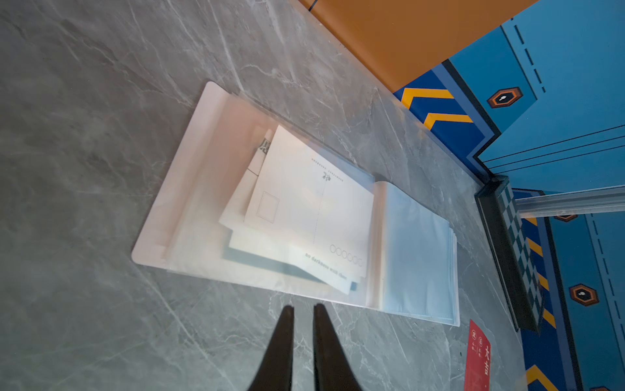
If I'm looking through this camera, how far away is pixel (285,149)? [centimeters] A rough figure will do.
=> 21 cm.
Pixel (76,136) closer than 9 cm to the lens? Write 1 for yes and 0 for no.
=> 0
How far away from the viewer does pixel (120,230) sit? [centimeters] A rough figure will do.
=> 14 cm.
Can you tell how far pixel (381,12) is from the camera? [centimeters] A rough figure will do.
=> 30 cm.
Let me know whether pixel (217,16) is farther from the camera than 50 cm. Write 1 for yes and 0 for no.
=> 0
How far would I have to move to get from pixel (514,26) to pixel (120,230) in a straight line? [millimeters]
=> 482 mm.
